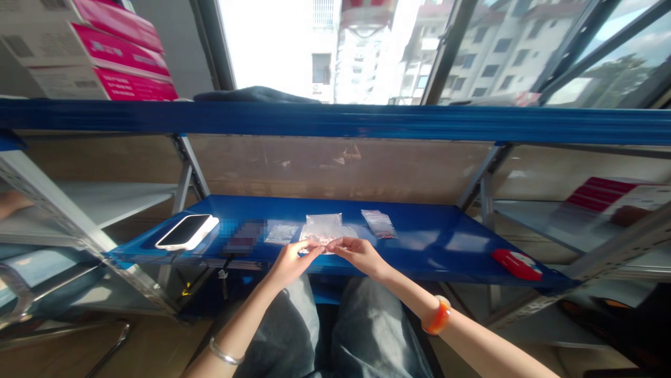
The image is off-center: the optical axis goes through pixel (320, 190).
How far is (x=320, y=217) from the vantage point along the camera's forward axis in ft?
1.062

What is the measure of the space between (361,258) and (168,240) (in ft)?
1.733

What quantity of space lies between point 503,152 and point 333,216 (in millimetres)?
710

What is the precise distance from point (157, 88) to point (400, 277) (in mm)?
569

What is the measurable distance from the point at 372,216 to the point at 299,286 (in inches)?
13.80

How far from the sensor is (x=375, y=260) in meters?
0.275

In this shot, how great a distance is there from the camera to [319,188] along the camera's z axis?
138.1 cm

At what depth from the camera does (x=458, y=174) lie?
108.3cm

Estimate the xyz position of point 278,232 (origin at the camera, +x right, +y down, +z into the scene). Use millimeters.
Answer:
(-126, 168, 505)

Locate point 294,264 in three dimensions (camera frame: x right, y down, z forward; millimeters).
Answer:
(-43, 166, 280)

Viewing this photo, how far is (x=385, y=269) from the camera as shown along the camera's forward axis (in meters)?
0.267

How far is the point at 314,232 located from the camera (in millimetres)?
520

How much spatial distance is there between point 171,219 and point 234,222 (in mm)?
249

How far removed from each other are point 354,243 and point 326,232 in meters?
0.199

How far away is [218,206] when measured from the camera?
2.717ft

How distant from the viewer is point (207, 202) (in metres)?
0.772

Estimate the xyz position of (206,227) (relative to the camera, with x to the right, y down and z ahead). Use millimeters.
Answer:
(-336, 145, 493)

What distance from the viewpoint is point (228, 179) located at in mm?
1319
